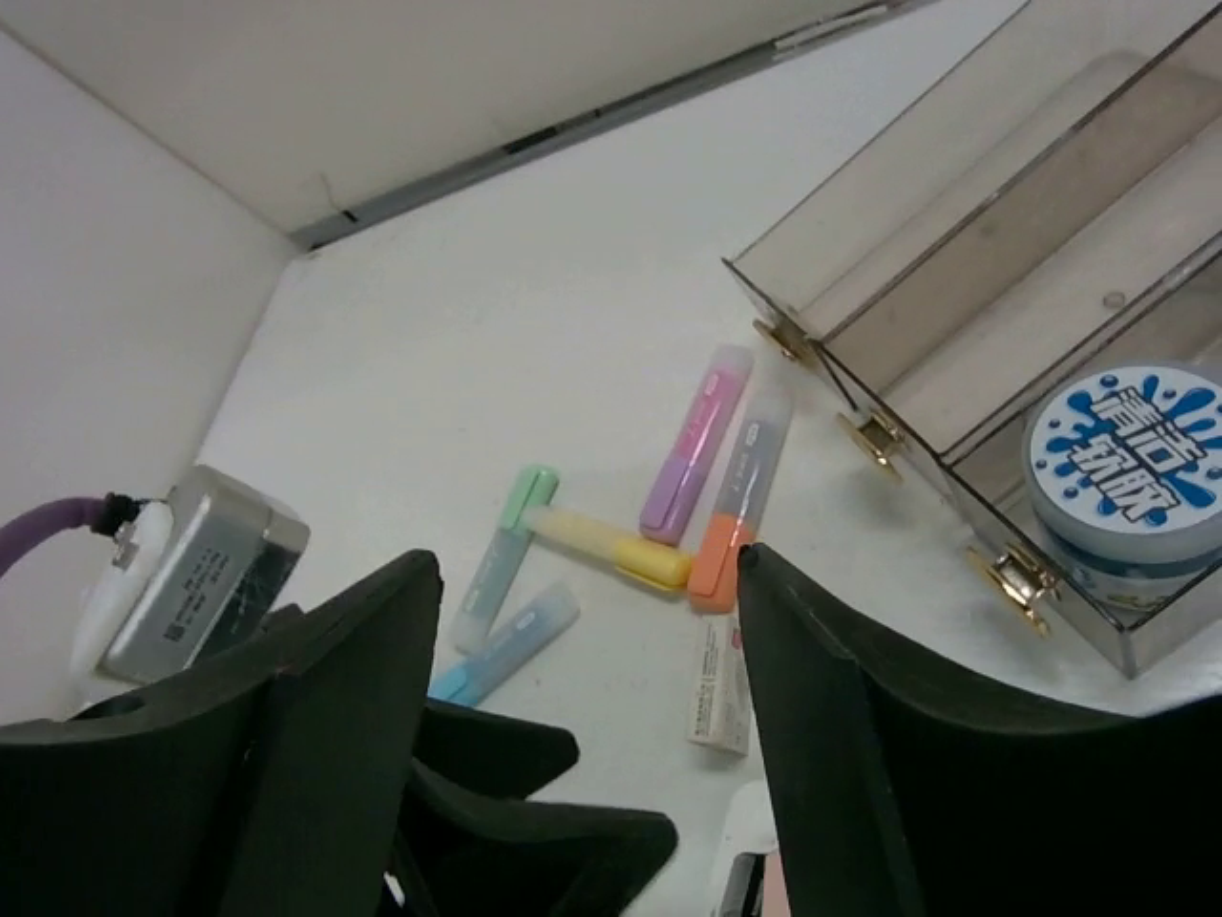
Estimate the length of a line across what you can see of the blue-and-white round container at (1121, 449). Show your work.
Physical span ≈ 7.9 cm
Edge pixels: (1122, 365), (1122, 612)
Span in pixels = 612 - 365 = 247 px
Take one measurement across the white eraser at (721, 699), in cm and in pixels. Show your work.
Physical span ≈ 5.5 cm
Edge pixels: (717, 747), (729, 616)
Span in pixels = √((729 - 717)² + (747 - 616)²) = 132 px
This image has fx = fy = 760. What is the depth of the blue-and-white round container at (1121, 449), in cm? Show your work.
Depth = focal length · physical span / span in pixels = 760 · 7.9 / 247 = 24.3 cm
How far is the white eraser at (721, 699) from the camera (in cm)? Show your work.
Depth = focal length · physical span / span in pixels = 760 · 5.5 / 132 = 31.7 cm
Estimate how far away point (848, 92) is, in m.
0.49
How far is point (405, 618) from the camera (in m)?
0.12
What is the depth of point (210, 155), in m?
0.80
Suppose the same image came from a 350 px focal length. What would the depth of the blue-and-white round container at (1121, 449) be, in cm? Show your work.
Depth = focal length · physical span / span in pixels = 350 · 7.9 / 247 = 11.2 cm
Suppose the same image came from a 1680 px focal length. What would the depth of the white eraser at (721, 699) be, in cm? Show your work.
Depth = focal length · physical span / span in pixels = 1680 · 5.5 / 132 = 70.0 cm
